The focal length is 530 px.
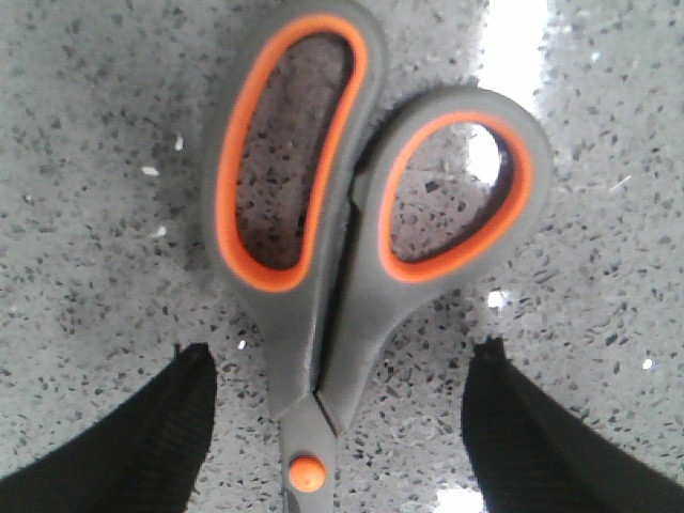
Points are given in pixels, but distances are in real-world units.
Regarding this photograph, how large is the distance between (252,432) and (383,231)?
73 millimetres

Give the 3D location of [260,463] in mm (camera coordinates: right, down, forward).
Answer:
(-24, 66, 154)

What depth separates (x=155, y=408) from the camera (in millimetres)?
85

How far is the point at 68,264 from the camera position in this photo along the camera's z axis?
5.57 inches

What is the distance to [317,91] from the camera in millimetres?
127

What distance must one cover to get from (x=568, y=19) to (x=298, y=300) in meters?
0.09

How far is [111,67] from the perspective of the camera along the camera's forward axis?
128 mm

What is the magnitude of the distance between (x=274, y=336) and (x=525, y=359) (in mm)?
67

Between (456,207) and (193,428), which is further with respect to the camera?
(456,207)

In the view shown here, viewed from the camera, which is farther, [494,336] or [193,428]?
[494,336]

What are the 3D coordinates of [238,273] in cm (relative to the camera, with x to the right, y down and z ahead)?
(-2.5, 0.9, 12.8)

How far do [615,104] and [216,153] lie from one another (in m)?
0.09

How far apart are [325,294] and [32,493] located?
7.6cm

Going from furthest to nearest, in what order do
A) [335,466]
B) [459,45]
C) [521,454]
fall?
1. [335,466]
2. [459,45]
3. [521,454]

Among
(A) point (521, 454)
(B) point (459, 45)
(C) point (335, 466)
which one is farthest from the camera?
(C) point (335, 466)

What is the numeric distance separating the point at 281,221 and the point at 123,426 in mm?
67

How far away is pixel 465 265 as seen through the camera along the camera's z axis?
0.12 m

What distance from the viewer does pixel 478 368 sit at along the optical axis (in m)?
0.11

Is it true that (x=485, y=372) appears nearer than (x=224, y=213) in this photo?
Yes

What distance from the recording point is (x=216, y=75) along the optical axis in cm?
12.7

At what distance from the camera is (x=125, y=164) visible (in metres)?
0.13

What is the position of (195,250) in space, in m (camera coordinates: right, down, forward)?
(-0.039, 0.004, 0.139)

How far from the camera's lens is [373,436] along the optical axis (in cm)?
15.0
